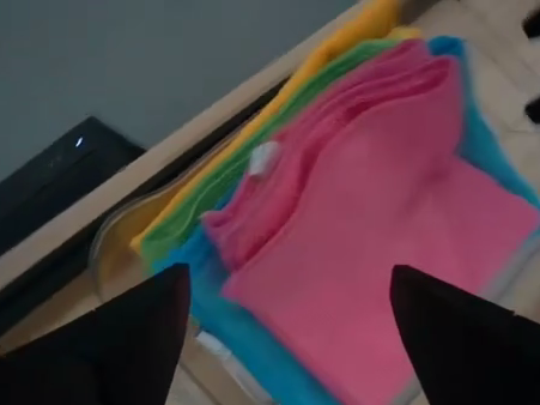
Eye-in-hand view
Prompt: How far are the fingers' ends from the small white tag at pixel (x=264, y=151)? In mm, please.
Response: My estimate: 83 millimeters.

Prompt: How far are the fingers' ends from the green towel at pixel (x=170, y=234)? In mm, please.
Response: My estimate: 101 millimeters.

Prompt: How far are the fingers' ends from the pink towel at pixel (x=399, y=205)? In mm, please.
Response: My estimate: 108 millimeters.

